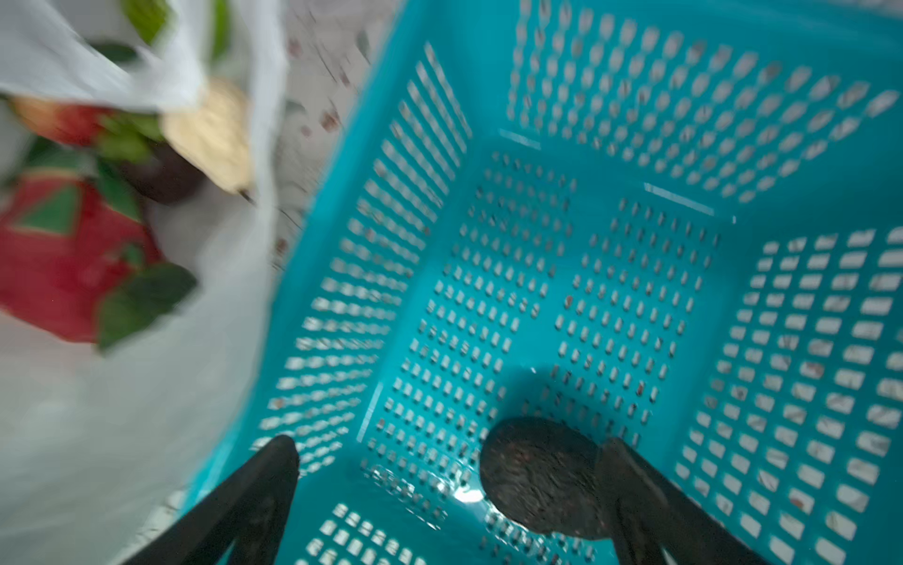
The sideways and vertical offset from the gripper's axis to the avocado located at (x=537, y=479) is 5 cm to the right and 8 cm down.
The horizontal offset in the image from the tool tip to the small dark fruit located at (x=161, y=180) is 24 cm to the left.
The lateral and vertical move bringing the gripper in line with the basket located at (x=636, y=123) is 11 cm to the right and 8 cm up.
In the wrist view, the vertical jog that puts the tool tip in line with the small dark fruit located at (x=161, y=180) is 4 cm up.
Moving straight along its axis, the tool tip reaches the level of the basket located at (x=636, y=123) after 15 cm.
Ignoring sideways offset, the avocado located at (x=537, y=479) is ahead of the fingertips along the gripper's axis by 5 cm.
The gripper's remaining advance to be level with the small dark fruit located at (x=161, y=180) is 21 cm.
